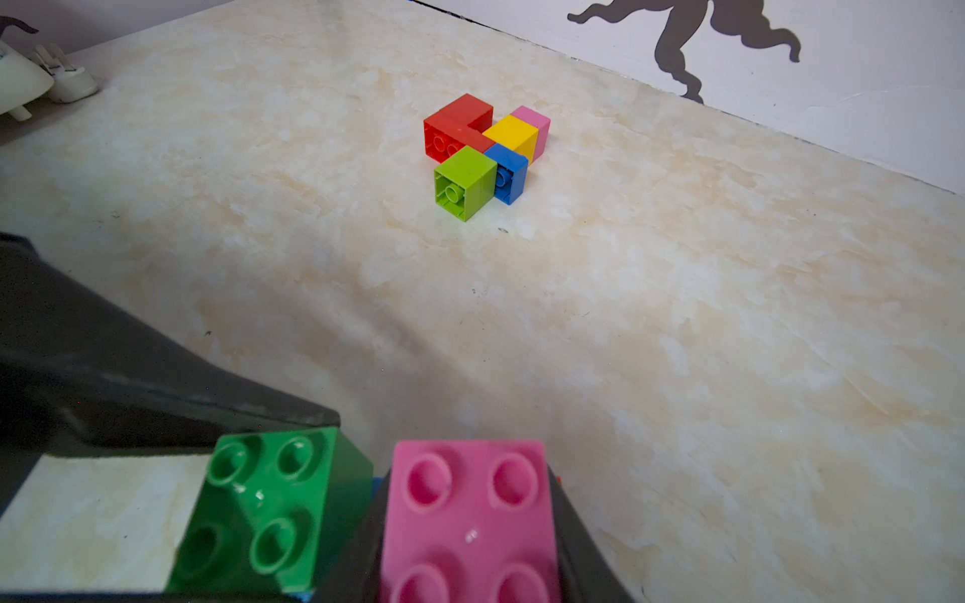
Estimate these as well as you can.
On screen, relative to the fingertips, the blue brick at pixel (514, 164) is higher.
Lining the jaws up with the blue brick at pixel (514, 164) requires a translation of 3.2 centimeters right and 5.2 centimeters up.
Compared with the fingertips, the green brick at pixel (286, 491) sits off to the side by 4.3 centimeters left.
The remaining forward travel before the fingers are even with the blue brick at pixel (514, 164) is 21.0 centimeters.
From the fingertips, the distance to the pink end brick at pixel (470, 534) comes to 3.5 centimeters.
